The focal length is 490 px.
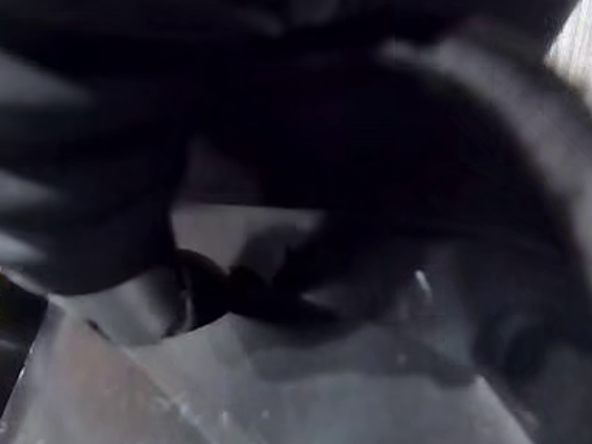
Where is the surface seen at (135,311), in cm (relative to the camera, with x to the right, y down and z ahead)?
(-3.1, 1.8, 9.6)

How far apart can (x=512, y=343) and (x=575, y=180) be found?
27 mm

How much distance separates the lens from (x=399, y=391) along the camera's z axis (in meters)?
0.088

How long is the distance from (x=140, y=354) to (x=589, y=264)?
112 mm

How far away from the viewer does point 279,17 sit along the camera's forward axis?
0.064m

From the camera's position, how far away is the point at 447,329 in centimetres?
8.6

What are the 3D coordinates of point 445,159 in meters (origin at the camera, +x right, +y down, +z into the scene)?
(0.028, -0.012, 0.093)

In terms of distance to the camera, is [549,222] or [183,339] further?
[183,339]

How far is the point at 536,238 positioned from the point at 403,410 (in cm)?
3.8

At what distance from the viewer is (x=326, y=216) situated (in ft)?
0.358

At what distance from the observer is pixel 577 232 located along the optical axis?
0.072m

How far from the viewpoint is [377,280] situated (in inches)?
3.86

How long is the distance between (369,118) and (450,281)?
0.034 meters

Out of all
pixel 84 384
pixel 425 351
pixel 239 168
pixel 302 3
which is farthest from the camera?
pixel 84 384

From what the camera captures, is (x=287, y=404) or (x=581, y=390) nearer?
(x=581, y=390)

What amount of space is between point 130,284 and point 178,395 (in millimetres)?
44

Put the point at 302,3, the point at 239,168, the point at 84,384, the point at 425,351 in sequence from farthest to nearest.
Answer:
1. the point at 84,384
2. the point at 239,168
3. the point at 425,351
4. the point at 302,3

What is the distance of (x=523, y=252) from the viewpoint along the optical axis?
0.081m

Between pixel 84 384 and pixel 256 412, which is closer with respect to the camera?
pixel 256 412

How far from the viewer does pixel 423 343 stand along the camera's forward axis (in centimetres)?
8.8

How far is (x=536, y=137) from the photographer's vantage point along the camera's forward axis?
76mm

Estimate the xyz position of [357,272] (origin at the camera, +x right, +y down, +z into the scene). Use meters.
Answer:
(0.013, 0.011, 0.101)
